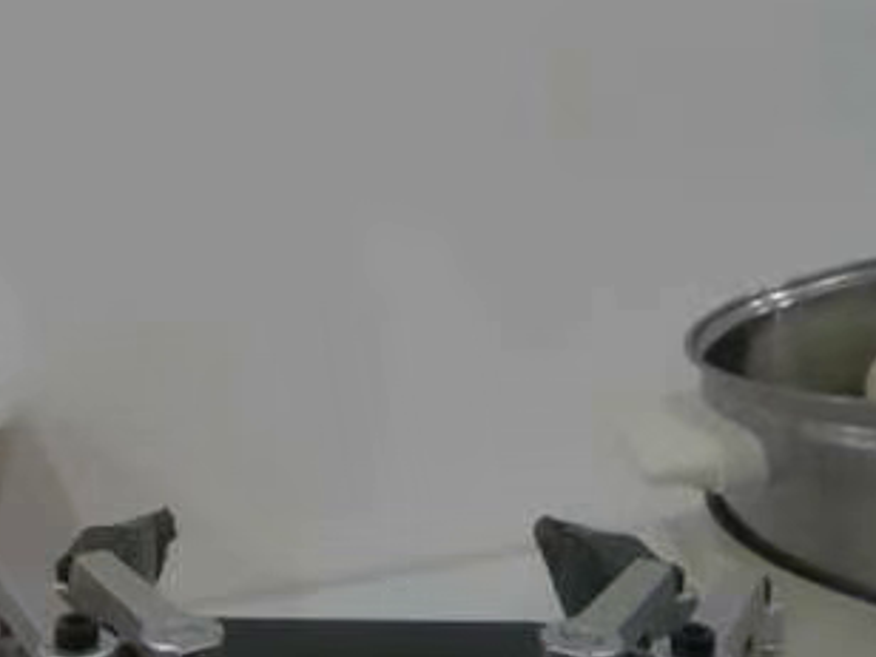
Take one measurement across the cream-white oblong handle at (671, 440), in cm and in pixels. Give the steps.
Real size ≈ 5.6 cm
Edges: (621, 440), (757, 440)
Size in the image = 757 - 621 = 136 px
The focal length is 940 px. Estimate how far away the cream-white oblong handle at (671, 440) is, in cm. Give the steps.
Depth = focal length · real size / size in the image = 940 · 5.6 / 136 = 38.7 cm
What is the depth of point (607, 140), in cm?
71.1
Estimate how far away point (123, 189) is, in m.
0.759
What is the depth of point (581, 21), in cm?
70.3
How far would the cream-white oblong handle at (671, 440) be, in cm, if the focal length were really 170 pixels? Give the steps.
Depth = focal length · real size / size in the image = 170 · 5.6 / 136 = 7.0 cm
